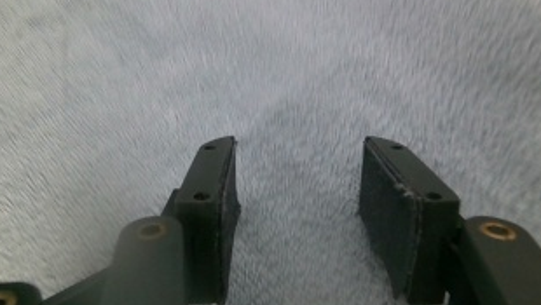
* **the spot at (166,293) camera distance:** 5.5 cm
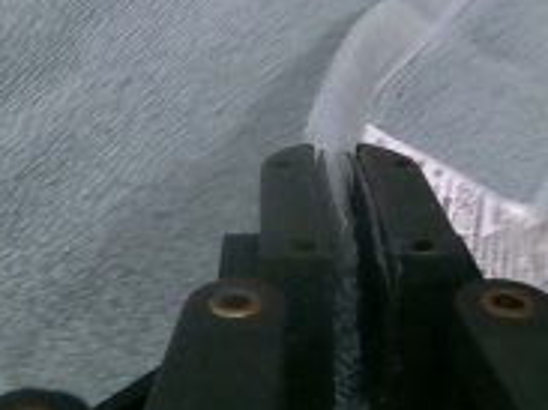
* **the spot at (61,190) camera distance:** 12.1 cm
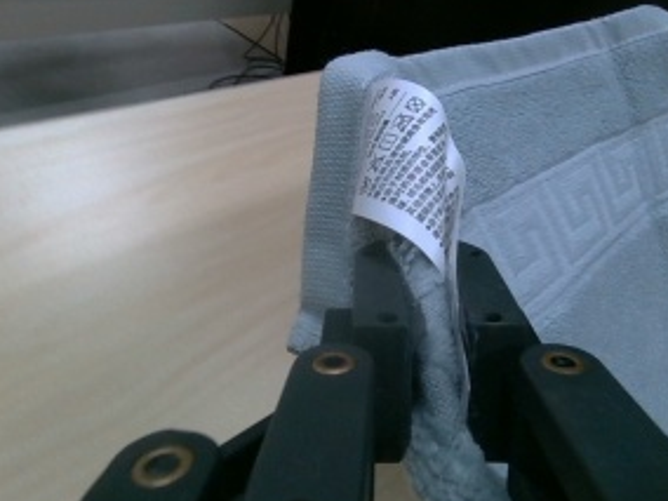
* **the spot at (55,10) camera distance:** 133.5 cm
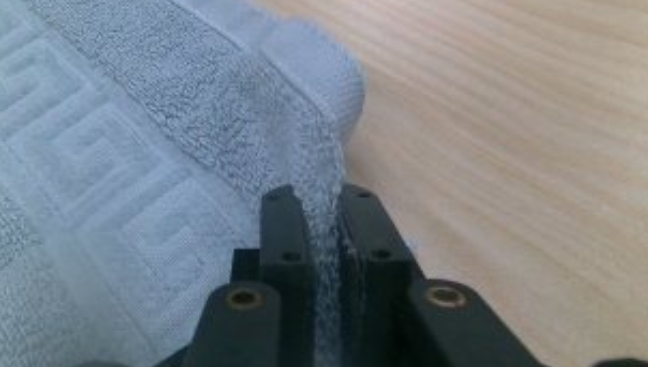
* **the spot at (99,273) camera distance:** 10.8 cm
